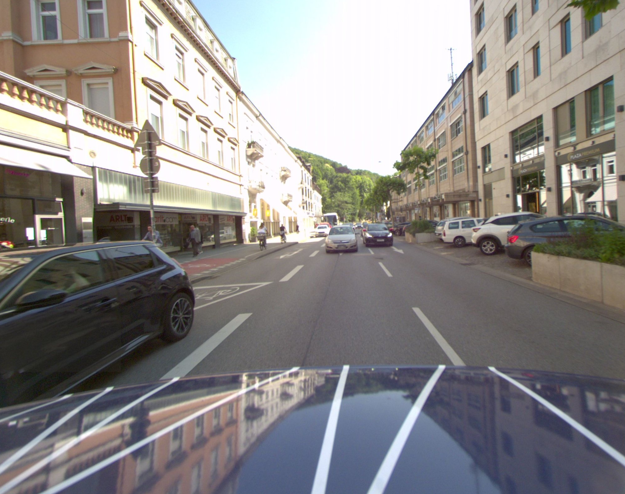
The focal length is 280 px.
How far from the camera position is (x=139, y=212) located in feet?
43.7

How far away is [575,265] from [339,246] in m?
10.2

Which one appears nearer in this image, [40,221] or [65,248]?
[40,221]

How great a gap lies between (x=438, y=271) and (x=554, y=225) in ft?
11.7

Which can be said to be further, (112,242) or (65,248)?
(112,242)

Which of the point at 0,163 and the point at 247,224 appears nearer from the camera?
the point at 0,163

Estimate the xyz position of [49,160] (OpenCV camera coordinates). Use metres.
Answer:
(-8.91, -3.01, 10.75)

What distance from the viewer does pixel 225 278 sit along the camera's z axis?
10.6 meters

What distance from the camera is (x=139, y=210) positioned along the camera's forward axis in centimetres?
1327

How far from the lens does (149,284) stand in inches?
160

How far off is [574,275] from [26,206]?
17720 millimetres

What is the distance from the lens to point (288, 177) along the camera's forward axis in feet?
152

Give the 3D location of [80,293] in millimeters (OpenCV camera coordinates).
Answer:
(-2495, 485, 3500)

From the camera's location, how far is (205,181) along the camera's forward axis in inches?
830

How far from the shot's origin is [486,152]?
25.1 meters

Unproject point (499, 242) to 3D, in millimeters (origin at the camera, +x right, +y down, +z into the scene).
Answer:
(7409, -153, 10344)

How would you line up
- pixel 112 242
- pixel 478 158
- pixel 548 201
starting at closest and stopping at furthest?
pixel 112 242
pixel 548 201
pixel 478 158

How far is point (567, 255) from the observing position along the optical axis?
17.4ft

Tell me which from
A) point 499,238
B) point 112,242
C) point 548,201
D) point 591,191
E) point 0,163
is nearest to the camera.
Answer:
point 0,163

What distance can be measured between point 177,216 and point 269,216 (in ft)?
62.5

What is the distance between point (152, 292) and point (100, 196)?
11022 mm

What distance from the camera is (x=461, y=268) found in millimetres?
9385

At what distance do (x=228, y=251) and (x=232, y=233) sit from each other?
460 centimetres
